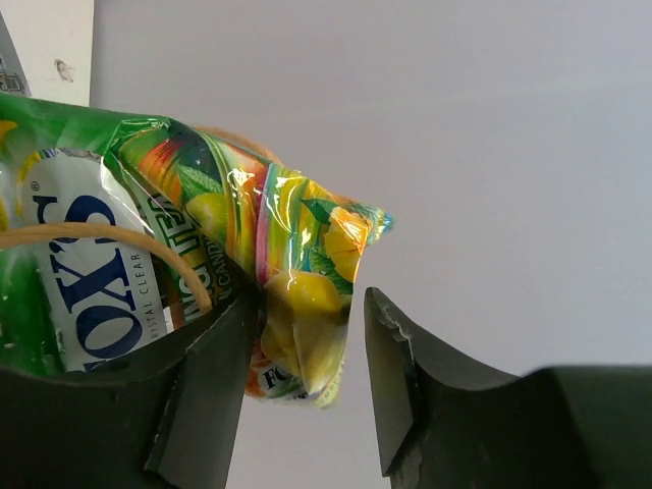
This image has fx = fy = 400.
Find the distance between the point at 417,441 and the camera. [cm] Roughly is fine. roughly 6 cm
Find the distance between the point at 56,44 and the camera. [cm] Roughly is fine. roughly 53 cm
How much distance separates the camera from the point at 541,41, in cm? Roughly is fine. roughly 52 cm
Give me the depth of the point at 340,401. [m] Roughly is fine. roughly 0.49 m
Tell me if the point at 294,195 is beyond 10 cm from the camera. yes
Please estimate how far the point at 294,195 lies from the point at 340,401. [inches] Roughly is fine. roughly 16 in
